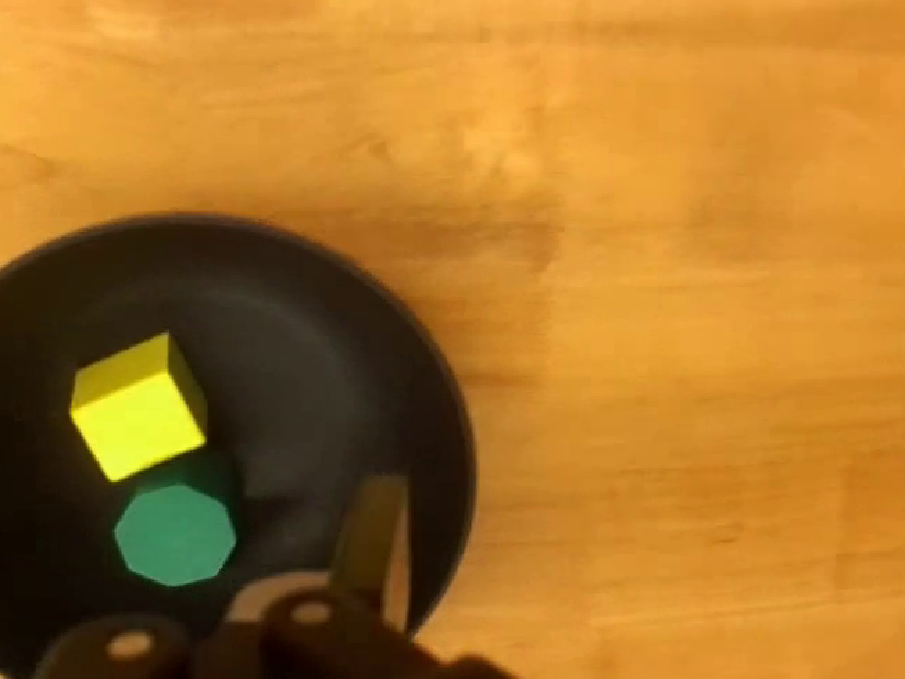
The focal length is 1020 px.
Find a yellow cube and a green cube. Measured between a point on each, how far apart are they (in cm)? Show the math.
Yellow cube: at (146, 421), depth ≈ 32.2 cm
Green cube: at (175, 536), depth ≈ 34.4 cm
Difference in the image plane ≈ 4.0 cm
Depth difference = 34.4 − 32.2 = 2.2 cm
Total distance = √(difference in the image plane² + depth difference²) = √(4.0² + 2.2²) = 4.6 cm
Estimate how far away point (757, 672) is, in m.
0.449
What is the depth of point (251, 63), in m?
0.326
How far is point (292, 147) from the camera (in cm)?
33.8
